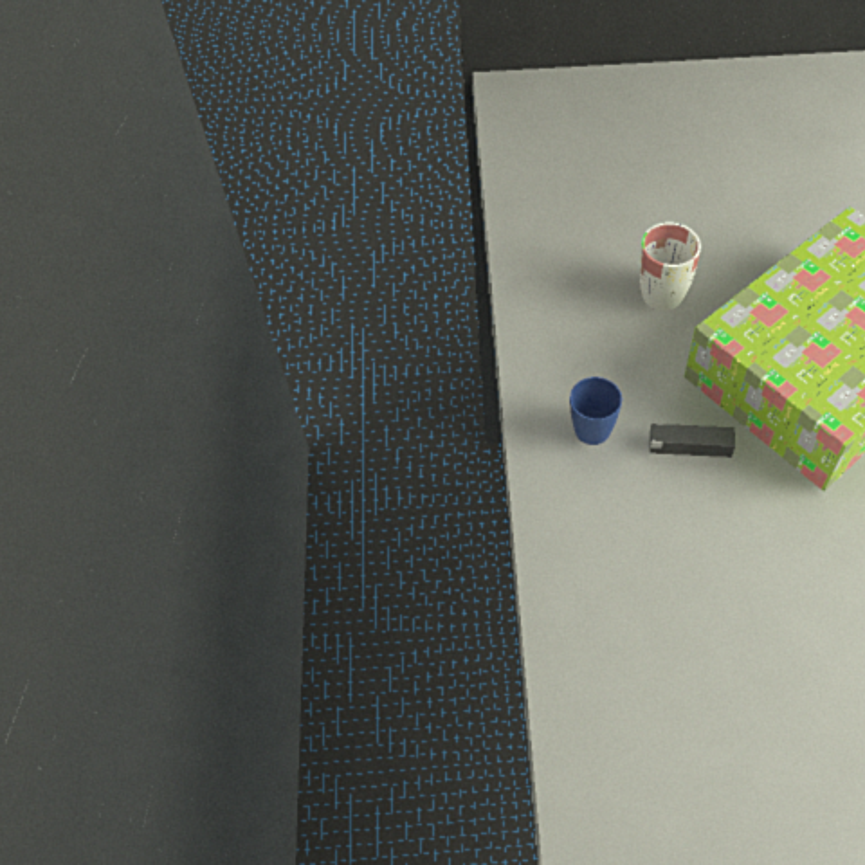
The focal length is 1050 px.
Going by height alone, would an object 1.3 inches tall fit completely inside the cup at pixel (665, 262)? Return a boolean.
true
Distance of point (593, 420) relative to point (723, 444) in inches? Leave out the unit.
4.8
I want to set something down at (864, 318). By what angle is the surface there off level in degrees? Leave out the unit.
0
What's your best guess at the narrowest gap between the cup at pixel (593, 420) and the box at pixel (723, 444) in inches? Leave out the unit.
1.2
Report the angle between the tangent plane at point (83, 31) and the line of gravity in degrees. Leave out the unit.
0
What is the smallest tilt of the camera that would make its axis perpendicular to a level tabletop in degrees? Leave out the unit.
33
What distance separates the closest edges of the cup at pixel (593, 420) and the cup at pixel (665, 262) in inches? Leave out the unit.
5.1
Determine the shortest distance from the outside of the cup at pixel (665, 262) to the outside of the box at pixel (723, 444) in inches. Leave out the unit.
5.7
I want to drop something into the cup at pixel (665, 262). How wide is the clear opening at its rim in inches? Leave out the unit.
2.0
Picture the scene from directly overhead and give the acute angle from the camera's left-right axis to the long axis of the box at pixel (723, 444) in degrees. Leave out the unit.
6
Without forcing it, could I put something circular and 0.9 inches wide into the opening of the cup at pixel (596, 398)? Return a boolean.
true
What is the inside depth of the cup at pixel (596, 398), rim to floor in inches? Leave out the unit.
1.8
